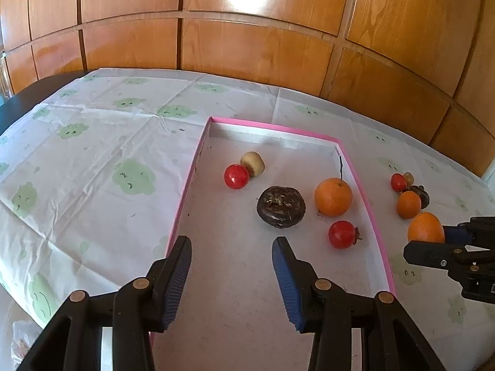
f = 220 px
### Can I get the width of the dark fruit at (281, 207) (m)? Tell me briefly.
Approximately 0.045m.

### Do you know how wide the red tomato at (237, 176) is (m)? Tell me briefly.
0.026m

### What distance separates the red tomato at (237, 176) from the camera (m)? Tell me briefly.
0.219m or so.

